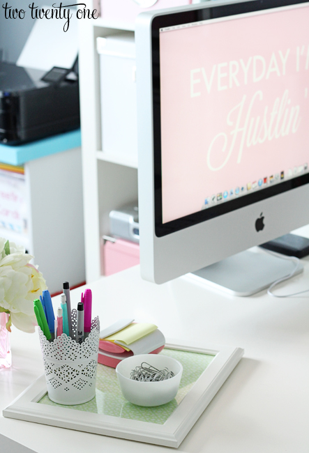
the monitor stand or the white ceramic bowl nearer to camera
The white ceramic bowl.

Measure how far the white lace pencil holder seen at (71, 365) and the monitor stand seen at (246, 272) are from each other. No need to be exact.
56 centimeters.

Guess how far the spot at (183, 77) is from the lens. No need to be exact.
139 centimeters.

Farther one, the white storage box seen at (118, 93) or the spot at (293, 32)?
The white storage box seen at (118, 93).

